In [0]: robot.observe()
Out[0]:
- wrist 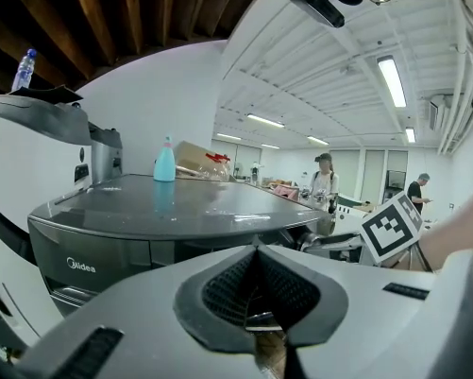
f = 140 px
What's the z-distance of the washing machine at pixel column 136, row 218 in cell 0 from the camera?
about 0.19m
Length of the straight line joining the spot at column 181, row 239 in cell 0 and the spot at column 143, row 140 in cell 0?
about 1.54m
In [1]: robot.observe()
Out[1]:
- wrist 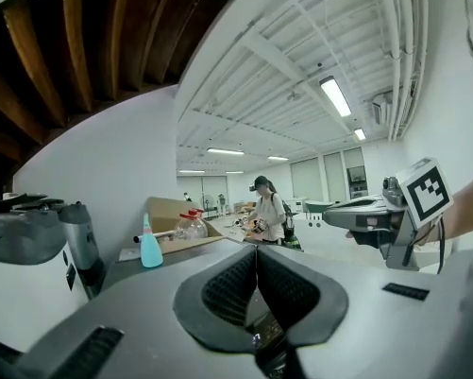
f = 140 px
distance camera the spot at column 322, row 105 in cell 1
about 1.86m
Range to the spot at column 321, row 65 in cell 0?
about 1.41m
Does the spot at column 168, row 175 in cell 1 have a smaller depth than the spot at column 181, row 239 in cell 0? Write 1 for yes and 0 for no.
0
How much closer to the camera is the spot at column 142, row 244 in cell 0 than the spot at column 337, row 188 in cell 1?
3.94m
